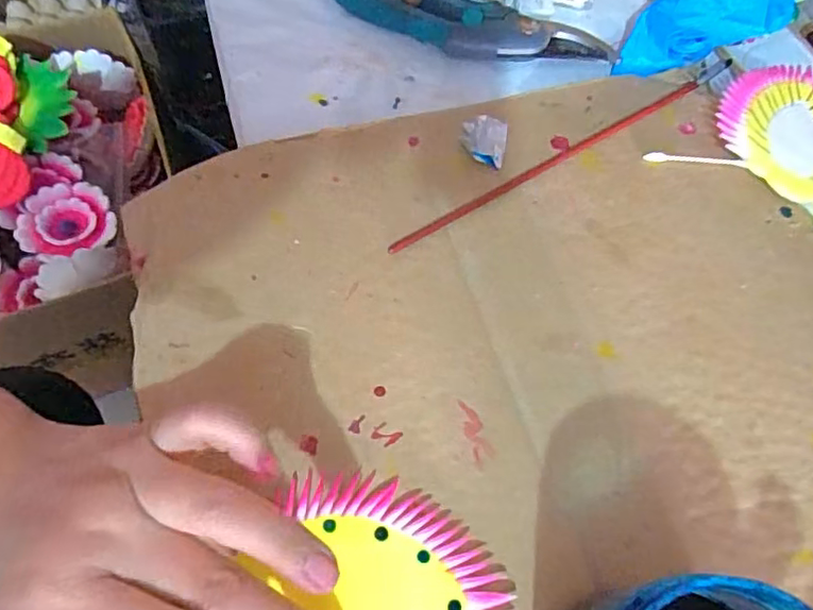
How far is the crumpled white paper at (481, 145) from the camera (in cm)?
36.0
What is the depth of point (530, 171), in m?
0.357
